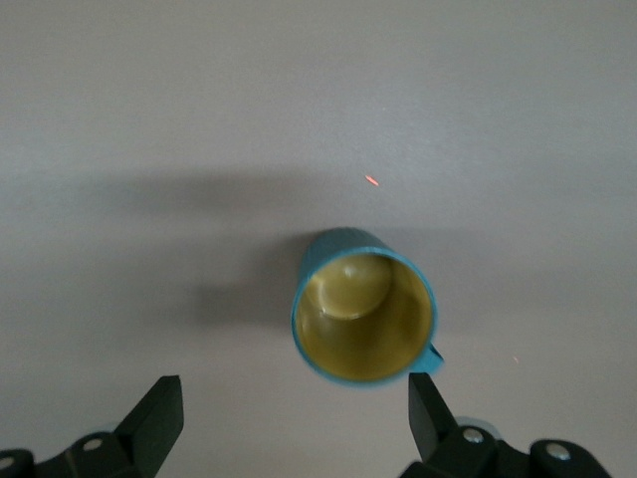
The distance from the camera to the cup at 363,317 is 30.9 centimeters.
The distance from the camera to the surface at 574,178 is 29.8 centimeters.
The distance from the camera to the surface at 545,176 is 29.7 centimeters.
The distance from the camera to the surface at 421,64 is 28.1 centimeters.
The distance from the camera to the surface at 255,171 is 29.1 centimeters.
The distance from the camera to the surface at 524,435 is 33.5 centimeters.
